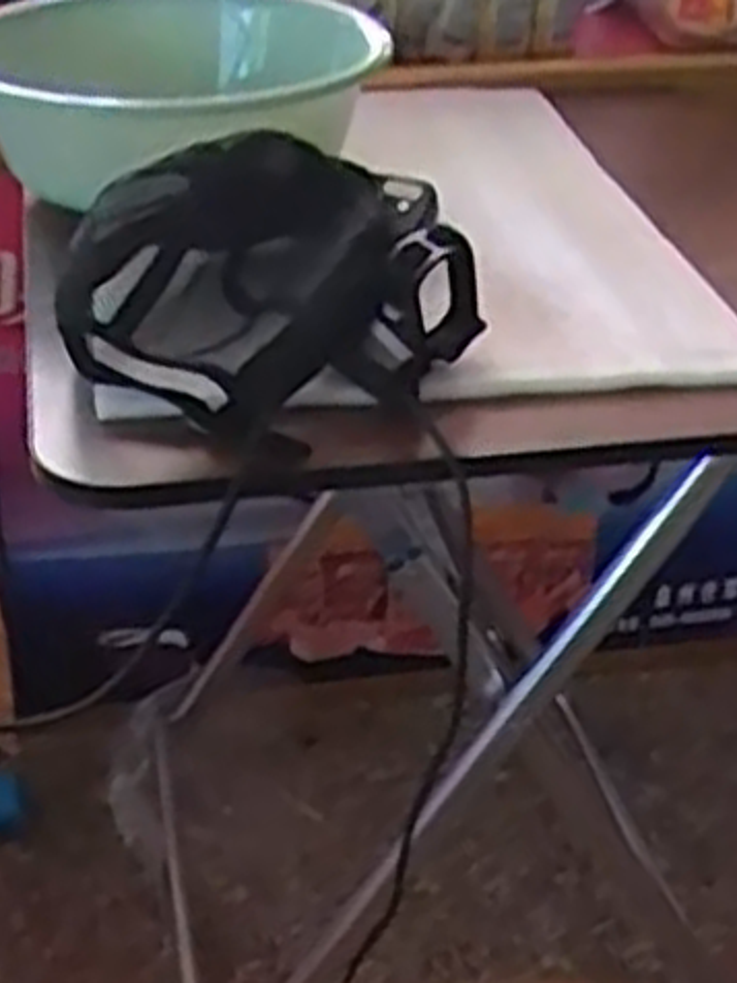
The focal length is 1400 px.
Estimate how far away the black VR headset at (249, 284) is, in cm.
76.6
